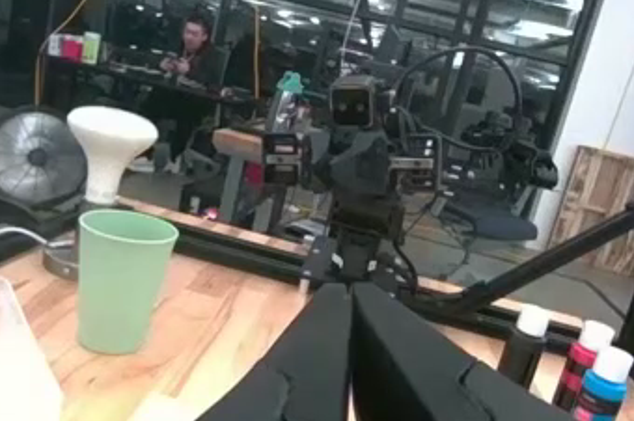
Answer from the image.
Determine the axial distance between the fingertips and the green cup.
13.3 inches
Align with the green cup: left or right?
left
